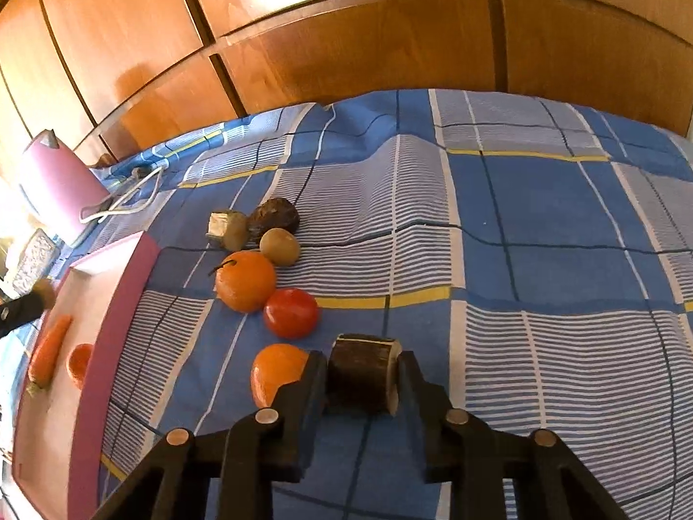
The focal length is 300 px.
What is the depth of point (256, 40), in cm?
29.6
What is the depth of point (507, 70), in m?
0.28
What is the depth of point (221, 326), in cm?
18.4
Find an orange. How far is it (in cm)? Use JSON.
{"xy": [244, 275], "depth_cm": 17.1}
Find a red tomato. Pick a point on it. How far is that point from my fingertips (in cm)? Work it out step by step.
Where the fingertips would meet: at (362, 361), depth ~ 12.9 cm
Red tomato: at (290, 310), depth ~ 15.6 cm
Ahead = object depth - fingertip depth = 15.6 - 12.9 = 2.7 cm
Right of the fingertips ~ -3.8 cm
Down from the fingertips ~ -2.0 cm
Straight-line distance = sqrt(ahead**2 + right**2 + down**2) = sqrt(2.7**2 + (-3.8)**2 + (-2.0)**2) = 5.1 cm
